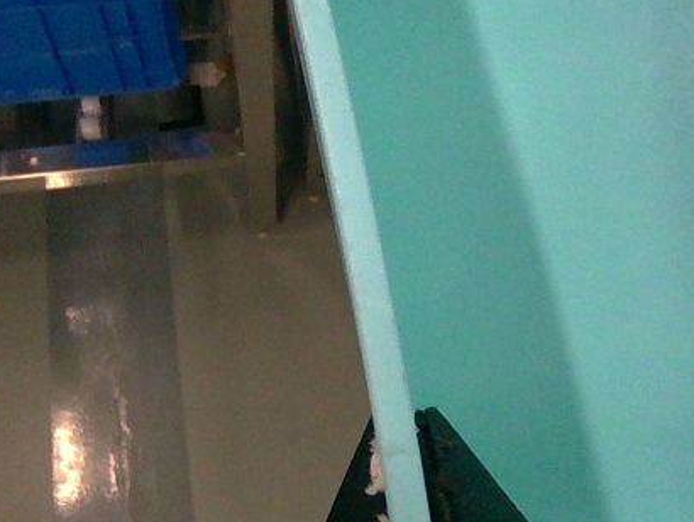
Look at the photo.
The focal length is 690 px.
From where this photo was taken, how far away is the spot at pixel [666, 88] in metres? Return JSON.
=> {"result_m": 0.175}
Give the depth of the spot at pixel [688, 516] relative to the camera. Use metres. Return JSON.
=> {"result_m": 0.158}
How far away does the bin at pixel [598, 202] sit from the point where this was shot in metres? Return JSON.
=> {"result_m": 0.171}
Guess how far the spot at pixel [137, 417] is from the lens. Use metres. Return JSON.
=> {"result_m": 0.969}
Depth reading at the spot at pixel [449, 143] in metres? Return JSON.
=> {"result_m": 0.170}
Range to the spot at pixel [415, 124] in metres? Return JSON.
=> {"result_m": 0.169}
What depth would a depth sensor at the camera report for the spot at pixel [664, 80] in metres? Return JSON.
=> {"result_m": 0.176}
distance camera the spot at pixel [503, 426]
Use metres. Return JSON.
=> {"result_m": 0.159}
